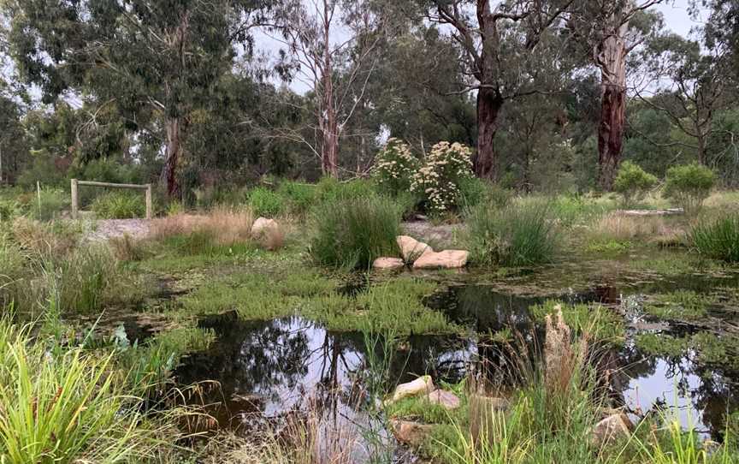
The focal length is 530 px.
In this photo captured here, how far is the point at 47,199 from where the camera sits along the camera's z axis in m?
10.7

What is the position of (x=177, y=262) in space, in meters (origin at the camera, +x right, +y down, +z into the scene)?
(-2.71, 0.43, 7.55)

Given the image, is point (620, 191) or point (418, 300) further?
point (620, 191)

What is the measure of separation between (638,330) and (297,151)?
2673 cm

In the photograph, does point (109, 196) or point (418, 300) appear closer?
point (418, 300)

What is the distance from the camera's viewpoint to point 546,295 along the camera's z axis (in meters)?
5.27

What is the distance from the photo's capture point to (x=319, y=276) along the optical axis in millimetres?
6535

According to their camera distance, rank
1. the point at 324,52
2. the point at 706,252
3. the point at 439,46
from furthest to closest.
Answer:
the point at 324,52 > the point at 439,46 > the point at 706,252

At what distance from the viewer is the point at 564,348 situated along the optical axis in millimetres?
2289

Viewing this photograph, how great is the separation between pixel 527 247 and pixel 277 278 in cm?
323

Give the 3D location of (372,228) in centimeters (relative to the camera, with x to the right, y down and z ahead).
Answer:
(4, -5, 723)

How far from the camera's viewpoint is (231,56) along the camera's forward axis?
19.1 metres

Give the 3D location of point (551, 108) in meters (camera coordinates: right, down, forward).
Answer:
(8.93, -6.07, 26.23)

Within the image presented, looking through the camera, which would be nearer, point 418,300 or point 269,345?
point 269,345

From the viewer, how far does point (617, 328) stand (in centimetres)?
406

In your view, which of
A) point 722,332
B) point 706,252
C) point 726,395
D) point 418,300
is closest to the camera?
point 726,395

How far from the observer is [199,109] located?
16.6 m

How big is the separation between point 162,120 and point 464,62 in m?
10.5

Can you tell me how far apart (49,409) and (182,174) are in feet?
49.3

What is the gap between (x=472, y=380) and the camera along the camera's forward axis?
94.7 inches

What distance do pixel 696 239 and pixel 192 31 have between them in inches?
558

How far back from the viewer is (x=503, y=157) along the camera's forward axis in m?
28.5

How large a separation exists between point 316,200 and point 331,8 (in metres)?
11.6
